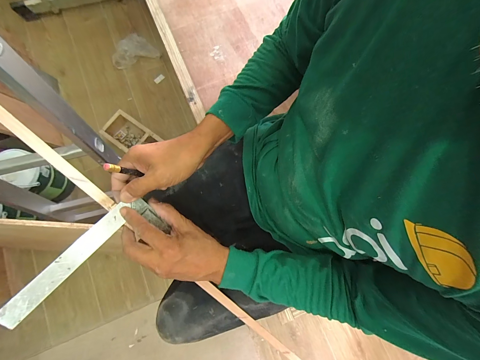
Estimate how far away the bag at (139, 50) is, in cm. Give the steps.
Opposite edges: (112, 63), (157, 49)
Actual size ≈ 23.7 cm
Size in pixels = √((157 - 112)² + (63 - 49)²) = 47 px
Focal length ≈ 220 px
Depth = focal length · actual size / size in pixels = 220 · 23.7 / 47 = 110.9 cm
